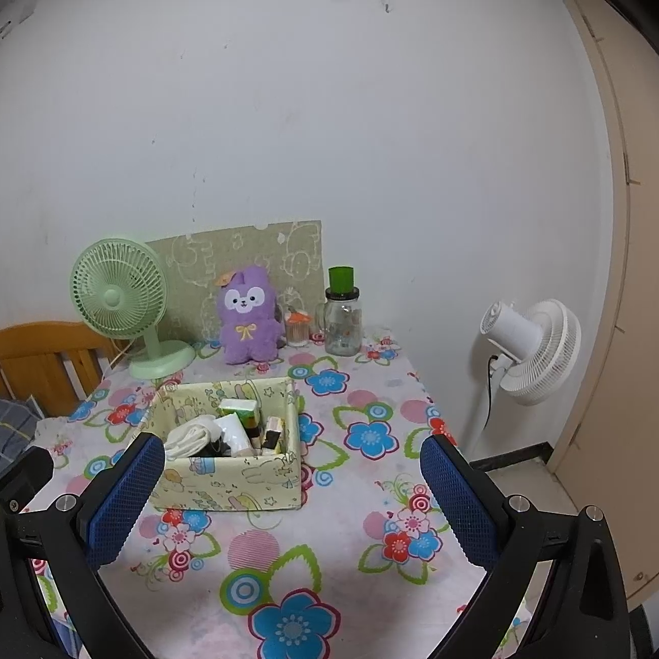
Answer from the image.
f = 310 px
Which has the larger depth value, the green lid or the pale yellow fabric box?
The green lid, by depth.
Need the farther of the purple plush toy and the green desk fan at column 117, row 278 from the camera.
I think the purple plush toy.
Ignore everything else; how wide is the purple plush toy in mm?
I'd say 124 mm.
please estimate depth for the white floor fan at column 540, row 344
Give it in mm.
Its depth is about 590 mm.
